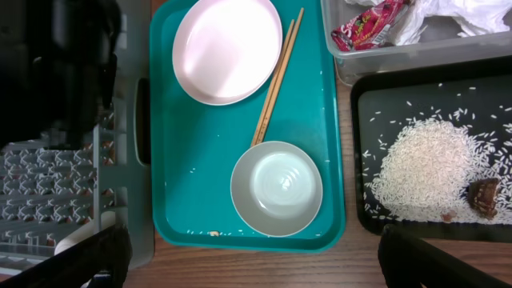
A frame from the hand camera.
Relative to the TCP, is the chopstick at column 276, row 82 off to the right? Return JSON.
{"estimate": true}
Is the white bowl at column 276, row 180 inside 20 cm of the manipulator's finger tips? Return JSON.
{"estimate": false}
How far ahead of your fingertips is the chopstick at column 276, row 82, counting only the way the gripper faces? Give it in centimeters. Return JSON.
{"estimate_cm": 31.2}
